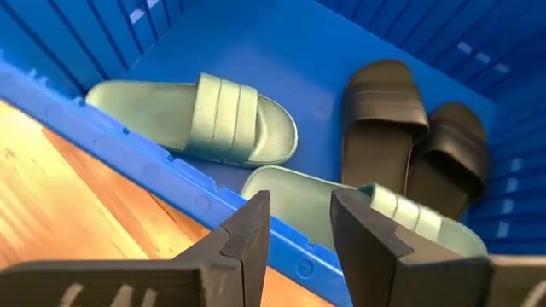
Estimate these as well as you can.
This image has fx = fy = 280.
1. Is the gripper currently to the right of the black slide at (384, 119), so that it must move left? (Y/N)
N
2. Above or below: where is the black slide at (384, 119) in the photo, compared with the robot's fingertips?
above
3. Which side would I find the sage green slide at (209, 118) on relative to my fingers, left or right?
left
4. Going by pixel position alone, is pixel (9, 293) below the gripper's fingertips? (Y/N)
Y
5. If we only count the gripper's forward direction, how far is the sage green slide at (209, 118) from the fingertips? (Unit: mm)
about 213 millimeters
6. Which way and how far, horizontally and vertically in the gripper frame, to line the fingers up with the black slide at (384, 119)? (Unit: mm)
right 123 millimeters, down 26 millimeters
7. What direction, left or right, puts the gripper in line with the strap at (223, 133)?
left
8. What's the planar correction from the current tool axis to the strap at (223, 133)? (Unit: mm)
left 73 millimeters, down 33 millimeters
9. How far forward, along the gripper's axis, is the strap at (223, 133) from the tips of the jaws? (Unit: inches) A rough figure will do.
about 8 inches
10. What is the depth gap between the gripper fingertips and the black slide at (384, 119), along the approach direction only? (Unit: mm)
about 247 millimeters
